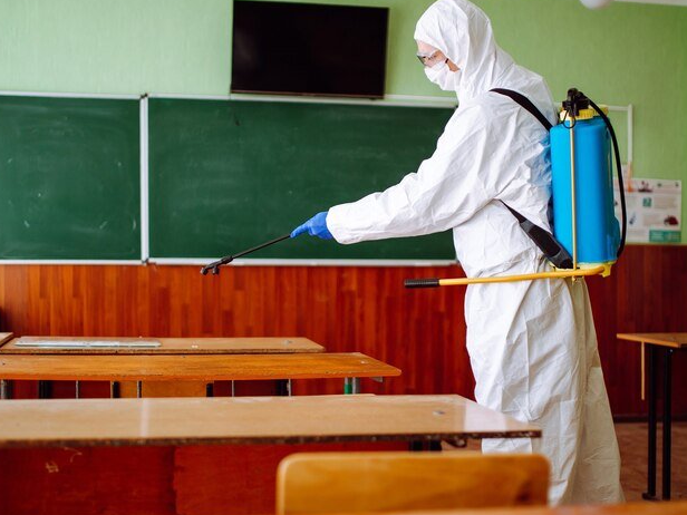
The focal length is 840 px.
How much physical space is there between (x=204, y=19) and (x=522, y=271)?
300 cm

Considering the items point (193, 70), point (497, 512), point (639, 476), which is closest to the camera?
point (497, 512)

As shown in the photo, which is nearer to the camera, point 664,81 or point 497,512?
point 497,512

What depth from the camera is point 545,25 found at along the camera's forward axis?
5259 millimetres

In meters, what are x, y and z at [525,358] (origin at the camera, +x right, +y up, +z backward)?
(0.52, -0.29, -2.41)

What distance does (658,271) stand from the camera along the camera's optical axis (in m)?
5.42

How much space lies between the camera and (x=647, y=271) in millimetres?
5409

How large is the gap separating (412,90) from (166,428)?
3790 mm

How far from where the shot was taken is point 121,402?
1.81m

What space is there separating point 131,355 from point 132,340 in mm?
399

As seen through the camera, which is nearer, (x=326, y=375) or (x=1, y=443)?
(x=1, y=443)

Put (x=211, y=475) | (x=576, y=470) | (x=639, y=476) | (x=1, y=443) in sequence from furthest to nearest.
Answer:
(x=639, y=476), (x=576, y=470), (x=211, y=475), (x=1, y=443)

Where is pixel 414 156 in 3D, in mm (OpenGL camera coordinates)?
(421, 600, -5019)

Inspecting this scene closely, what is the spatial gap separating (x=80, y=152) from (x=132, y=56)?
2.01ft

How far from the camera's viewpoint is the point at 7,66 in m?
4.56

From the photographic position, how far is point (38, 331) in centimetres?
456

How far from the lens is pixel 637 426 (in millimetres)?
5240

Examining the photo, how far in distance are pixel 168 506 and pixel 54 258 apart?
299 cm

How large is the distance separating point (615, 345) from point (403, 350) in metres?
1.42

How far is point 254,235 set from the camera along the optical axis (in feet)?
15.8

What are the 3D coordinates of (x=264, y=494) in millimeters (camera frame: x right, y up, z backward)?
(-183, -551, -1921)

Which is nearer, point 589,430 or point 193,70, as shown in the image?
point 589,430

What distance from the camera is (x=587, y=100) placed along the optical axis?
229 centimetres
